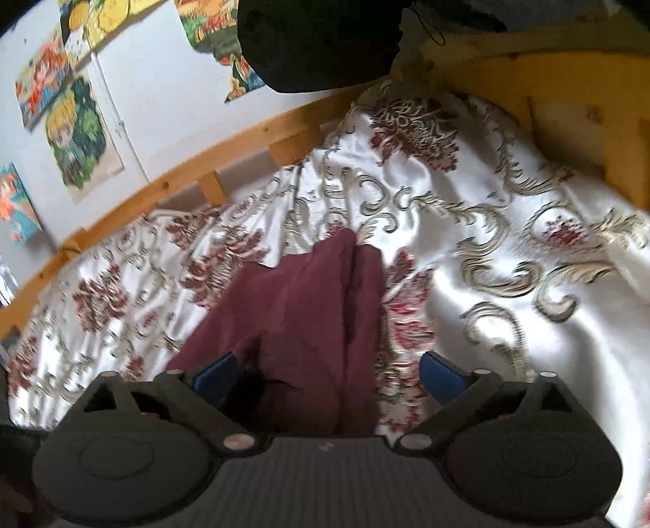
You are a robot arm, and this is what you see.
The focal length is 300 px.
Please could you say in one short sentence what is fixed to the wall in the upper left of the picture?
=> Those are colourful pictures on the wall.
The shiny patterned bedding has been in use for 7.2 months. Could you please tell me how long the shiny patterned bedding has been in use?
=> 7.2 months
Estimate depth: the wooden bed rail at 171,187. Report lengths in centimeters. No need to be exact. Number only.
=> 66
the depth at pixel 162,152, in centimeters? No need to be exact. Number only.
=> 67
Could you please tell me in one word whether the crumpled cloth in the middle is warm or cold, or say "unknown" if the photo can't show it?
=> Unknown
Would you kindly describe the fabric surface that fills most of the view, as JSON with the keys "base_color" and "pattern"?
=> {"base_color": "white", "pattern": "floral and scrolls"}
